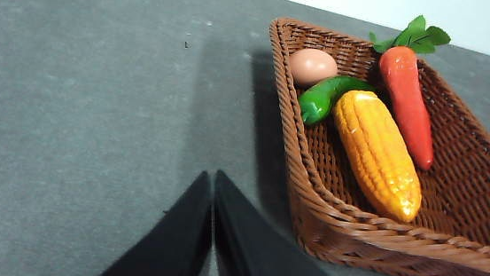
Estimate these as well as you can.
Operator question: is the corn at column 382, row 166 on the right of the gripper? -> yep
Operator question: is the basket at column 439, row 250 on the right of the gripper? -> yep
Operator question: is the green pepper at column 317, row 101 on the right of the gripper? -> yep
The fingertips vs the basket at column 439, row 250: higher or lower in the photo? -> higher
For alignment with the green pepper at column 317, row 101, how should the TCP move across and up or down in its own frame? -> right by 0.093 m, down by 0.071 m
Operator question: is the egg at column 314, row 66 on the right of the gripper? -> yep
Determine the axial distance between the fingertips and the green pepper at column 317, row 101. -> approx. 0.231 m
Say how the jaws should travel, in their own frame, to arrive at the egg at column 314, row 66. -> right by 0.106 m, down by 0.060 m, forward by 0.301 m
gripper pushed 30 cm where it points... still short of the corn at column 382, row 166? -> nope
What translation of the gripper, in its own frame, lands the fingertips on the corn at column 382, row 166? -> right by 0.121 m, down by 0.086 m, forward by 0.147 m
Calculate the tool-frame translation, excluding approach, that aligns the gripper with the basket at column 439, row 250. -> right by 0.122 m, down by 0.090 m
